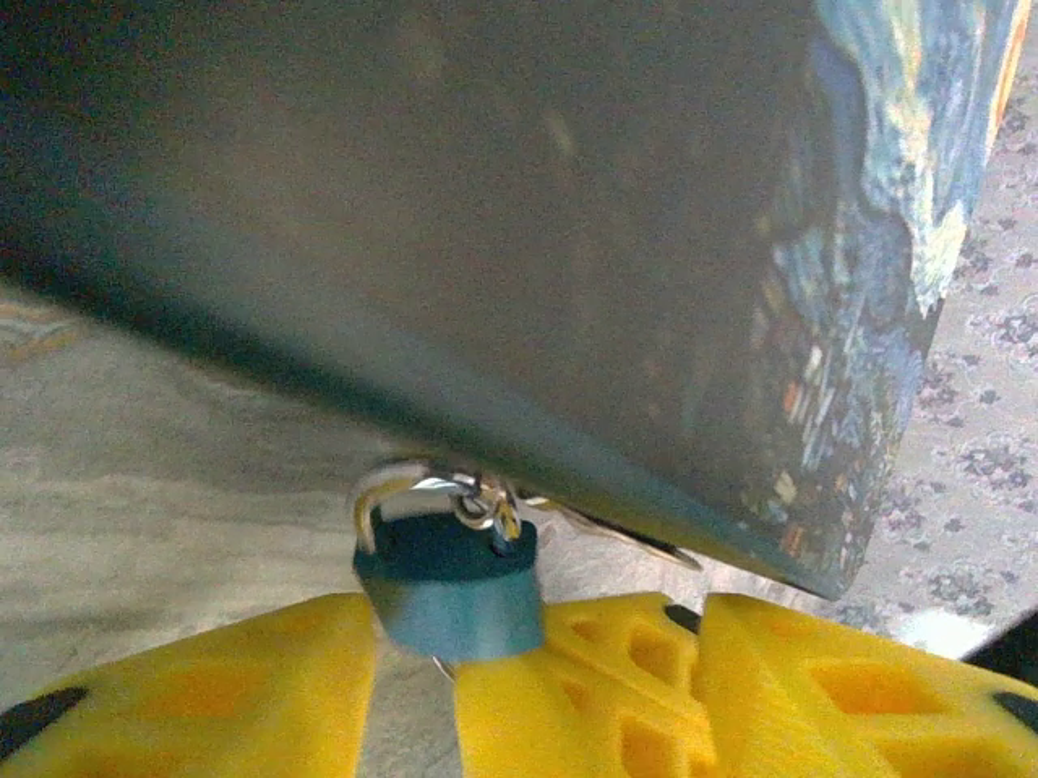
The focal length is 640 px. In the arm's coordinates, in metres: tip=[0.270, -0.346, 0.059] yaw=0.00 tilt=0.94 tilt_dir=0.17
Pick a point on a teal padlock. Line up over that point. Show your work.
Teal padlock: pixel (456, 598)
Going straight down, the gripper lands at: (490, 607)
Gap right in the image ≈ -0.005 m
Gap up in the image ≈ 0.005 m
Image right, in the arm's axes = (cos(yaw), sin(yaw)) = (cos(0.00), sin(0.00)) = (1.000, 0.000)
Image up, in the arm's axes = (-sin(yaw), cos(yaw)) = (0.000, 1.000)
Move = gap right × image right + gap up × image up = -0.005 × (1.000, 0.000) + 0.005 × (0.000, 1.000) = (-0.005, 0.005) m
Goal = tip + move = (0.270, -0.346) + (-0.005, 0.005) = (0.265, -0.341) m
Distance to move = √((-0.005)² + 0.005²) = 0.007 m
Already lined up (within 0.02 m)? 0.007 < 0.02, so yes
